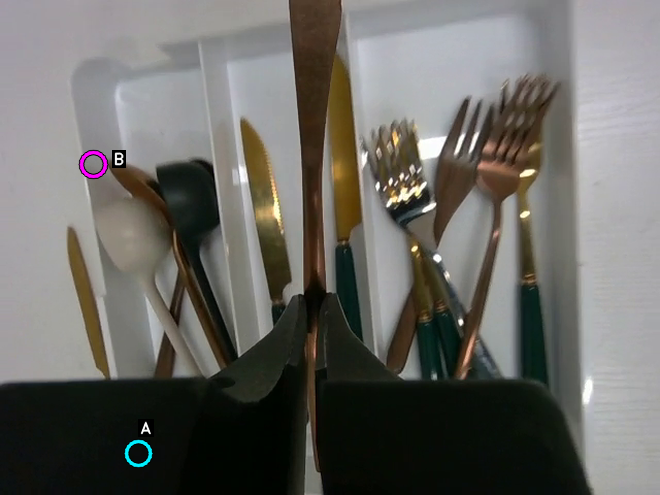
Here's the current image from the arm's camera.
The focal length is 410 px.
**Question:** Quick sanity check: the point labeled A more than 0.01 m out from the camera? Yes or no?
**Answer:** Yes.

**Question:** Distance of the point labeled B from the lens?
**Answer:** 0.24 m.

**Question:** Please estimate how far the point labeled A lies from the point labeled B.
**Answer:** 0.26 m.

